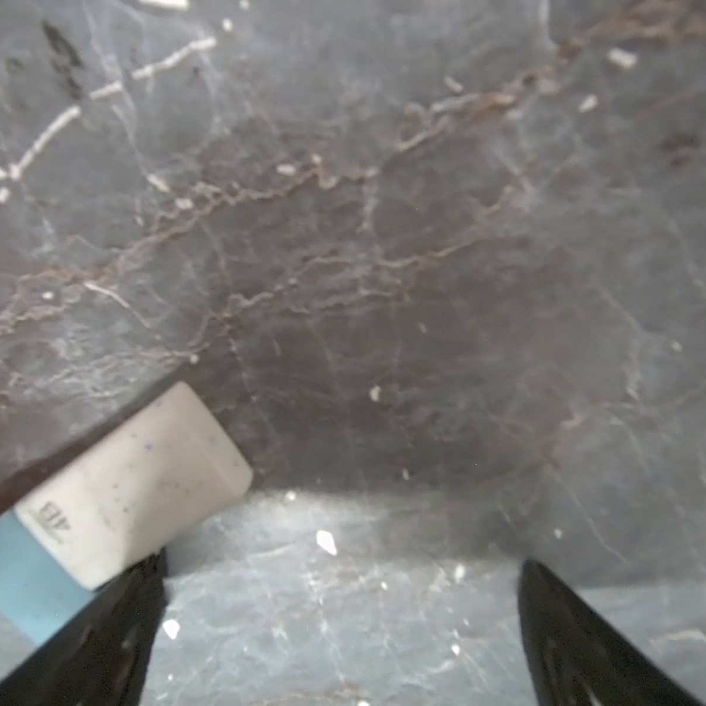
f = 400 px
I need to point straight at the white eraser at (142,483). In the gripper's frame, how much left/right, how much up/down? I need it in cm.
left by 4.8, up by 2.1
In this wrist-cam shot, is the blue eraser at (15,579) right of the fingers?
Nope.
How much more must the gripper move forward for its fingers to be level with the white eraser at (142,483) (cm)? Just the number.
0.7
